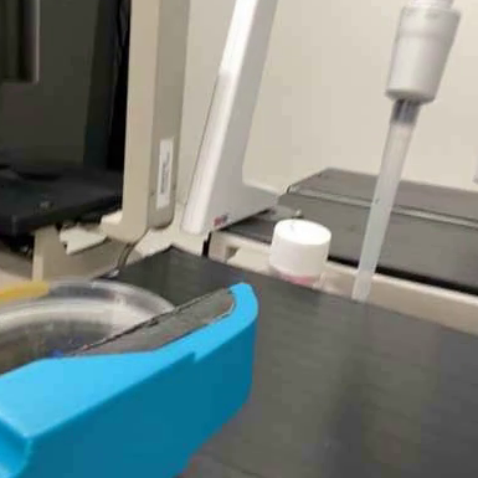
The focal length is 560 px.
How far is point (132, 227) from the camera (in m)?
0.415
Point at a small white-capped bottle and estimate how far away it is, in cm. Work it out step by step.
Pixel: (301, 250)
Edges: (271, 243), (326, 257)
Size in the image = sqrt((326 - 271)^2 + (257 - 243)^2) = 57 px
True size: about 3.9 cm
Depth = focal length * true size / size in the image = 560 * 3.9 / 57 = 38.3 cm
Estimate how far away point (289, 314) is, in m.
0.313
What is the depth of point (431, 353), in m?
0.286
